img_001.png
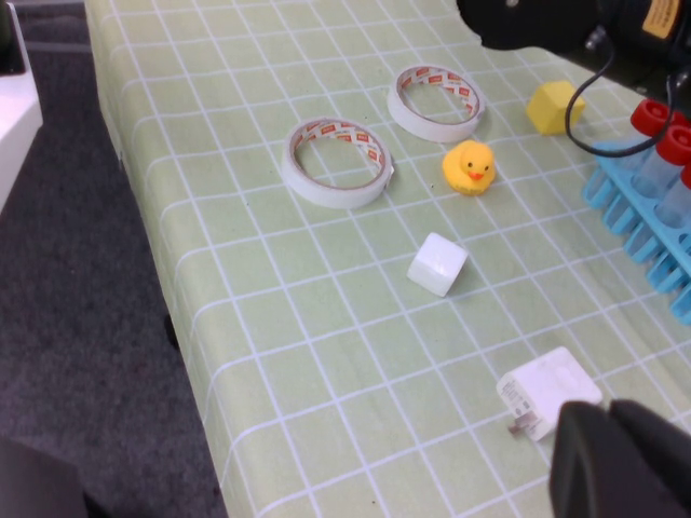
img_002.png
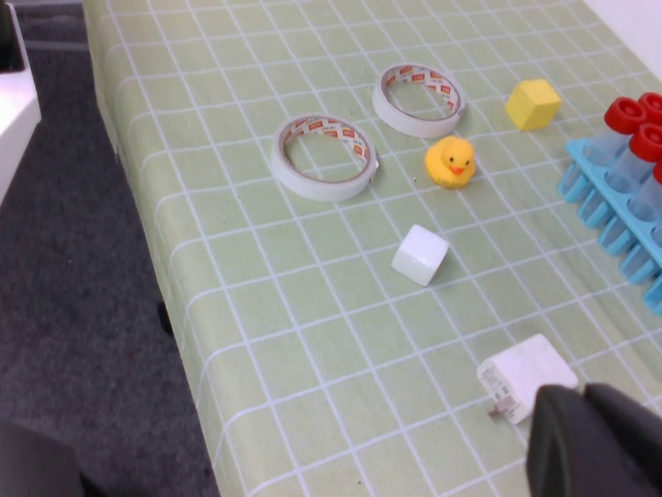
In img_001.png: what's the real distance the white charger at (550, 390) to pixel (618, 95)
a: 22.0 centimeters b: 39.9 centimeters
b

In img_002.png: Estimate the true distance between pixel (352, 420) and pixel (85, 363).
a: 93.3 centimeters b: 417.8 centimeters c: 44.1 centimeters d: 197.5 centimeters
a

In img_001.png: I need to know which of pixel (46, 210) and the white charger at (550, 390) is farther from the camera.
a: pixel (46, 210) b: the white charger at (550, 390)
a

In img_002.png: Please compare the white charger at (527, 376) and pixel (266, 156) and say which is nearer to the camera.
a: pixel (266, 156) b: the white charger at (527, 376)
b

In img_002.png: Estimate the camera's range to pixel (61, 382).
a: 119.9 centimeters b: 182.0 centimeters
a

